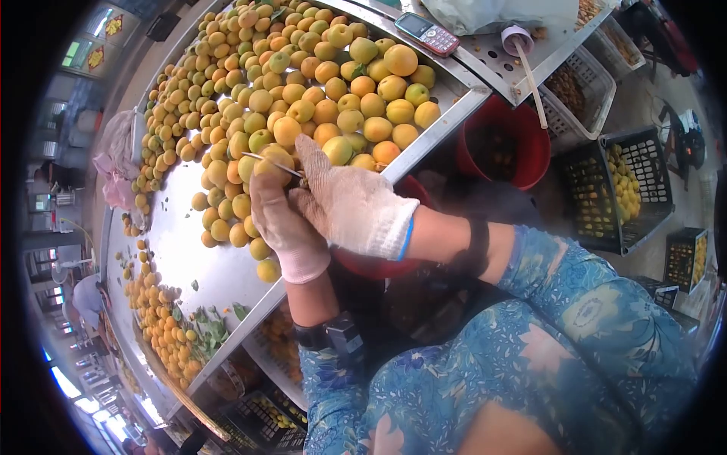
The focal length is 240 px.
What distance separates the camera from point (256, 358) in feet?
1.91

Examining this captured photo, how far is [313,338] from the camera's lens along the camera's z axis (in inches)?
9.66

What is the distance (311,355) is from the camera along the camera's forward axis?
0.25 metres

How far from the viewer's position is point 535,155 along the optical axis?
51.0 cm

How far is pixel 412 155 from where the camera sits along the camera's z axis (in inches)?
11.99

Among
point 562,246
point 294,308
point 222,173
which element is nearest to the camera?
point 562,246

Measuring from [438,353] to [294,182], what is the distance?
25.9cm

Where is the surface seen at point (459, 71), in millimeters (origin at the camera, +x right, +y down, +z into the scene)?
(122, -233, 290)

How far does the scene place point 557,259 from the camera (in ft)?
0.64

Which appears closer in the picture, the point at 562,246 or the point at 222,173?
the point at 562,246

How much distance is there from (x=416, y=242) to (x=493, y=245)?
7.9 centimetres

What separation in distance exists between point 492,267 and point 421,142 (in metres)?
0.19

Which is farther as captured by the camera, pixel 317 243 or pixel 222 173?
pixel 222 173

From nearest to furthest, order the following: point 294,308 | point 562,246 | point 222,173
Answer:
point 562,246 → point 294,308 → point 222,173

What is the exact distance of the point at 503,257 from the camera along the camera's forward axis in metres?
0.21

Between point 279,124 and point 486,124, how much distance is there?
2.013ft

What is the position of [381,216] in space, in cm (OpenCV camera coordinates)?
(0.2, -0.7, 21.5)

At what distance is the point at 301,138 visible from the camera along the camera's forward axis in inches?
9.28

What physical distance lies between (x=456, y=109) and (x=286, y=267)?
30.1cm

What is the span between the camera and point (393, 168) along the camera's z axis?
0.31m

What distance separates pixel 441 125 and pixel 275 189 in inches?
9.04

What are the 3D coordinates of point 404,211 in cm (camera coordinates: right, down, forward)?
(2.4, -1.2, 22.0)
